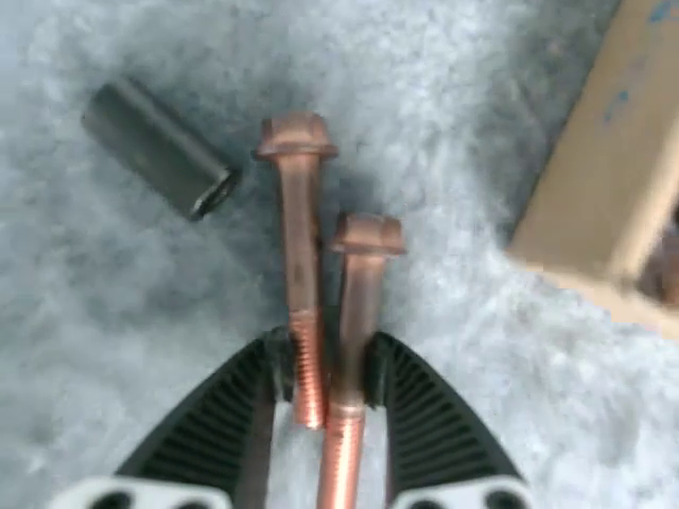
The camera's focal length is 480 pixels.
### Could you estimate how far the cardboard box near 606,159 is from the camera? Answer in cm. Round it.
approx. 10 cm

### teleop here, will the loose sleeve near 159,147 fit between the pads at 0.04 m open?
yes

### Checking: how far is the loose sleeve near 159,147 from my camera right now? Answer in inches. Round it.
approx. 4 in

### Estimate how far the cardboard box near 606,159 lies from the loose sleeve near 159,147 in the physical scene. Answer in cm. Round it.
approx. 10 cm

